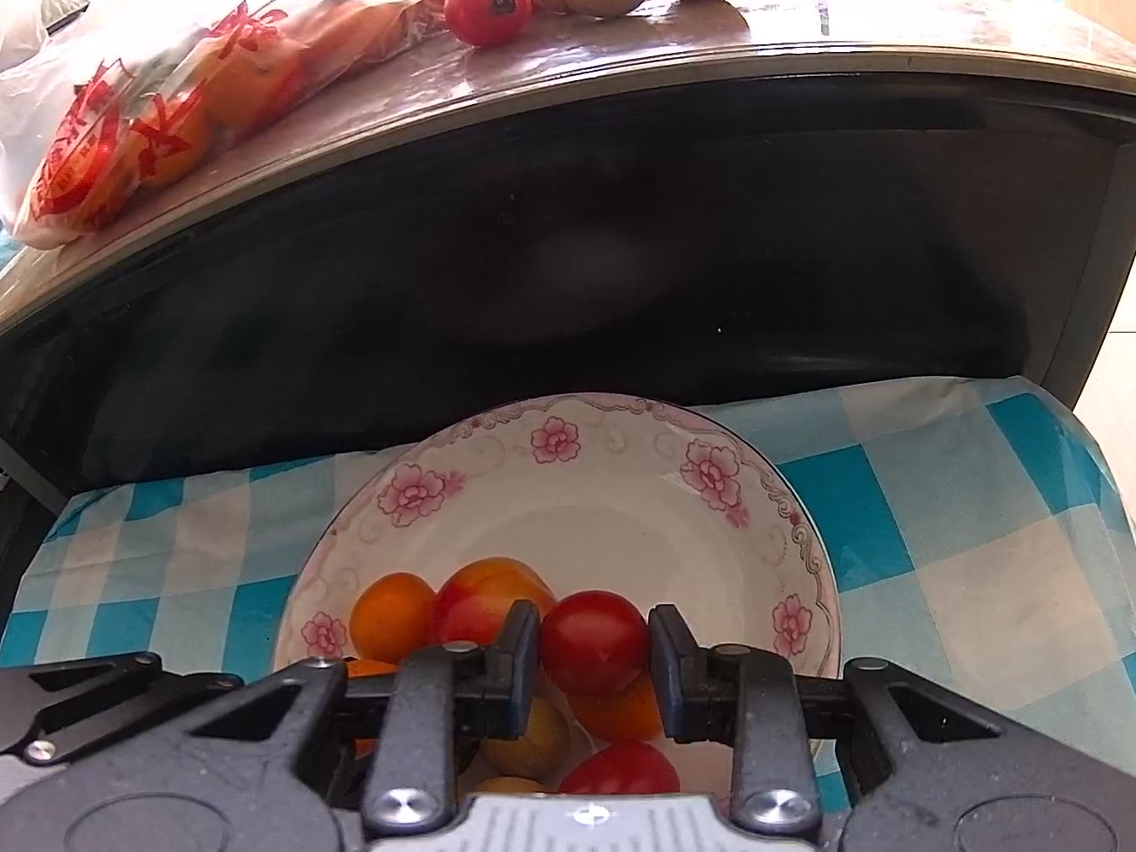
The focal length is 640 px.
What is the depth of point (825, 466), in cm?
22.3
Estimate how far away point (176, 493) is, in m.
0.309
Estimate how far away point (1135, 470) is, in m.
0.446
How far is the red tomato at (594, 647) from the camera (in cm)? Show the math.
True span ~ 2.3 cm
Edge pixels: (594, 590), (594, 695)
Span in pixels = 695 - 590 = 105 px
Depth = focal length * true span / span in pixels = 640 * 2.3 / 105 = 14.0 cm
